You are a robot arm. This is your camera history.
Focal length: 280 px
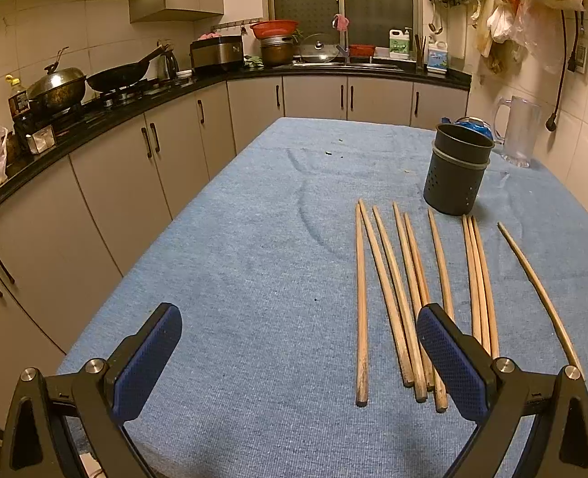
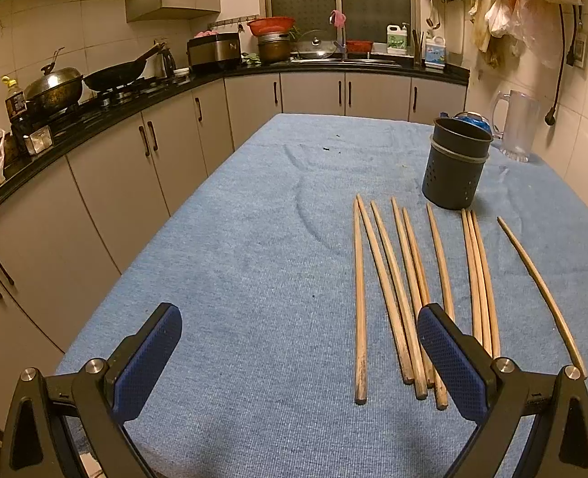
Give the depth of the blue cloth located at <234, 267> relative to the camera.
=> 253 mm.
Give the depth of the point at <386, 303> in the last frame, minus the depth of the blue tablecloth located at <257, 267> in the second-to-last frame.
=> -47 mm.
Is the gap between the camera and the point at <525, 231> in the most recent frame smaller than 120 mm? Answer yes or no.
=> No.
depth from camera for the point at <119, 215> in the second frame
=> 862 mm.
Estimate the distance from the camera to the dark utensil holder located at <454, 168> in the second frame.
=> 279 mm.
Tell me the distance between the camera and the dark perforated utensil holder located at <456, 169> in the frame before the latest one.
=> 279 mm.
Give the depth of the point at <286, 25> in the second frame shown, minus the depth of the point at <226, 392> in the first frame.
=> 1275 mm.
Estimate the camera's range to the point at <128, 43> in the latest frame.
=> 1131 mm.
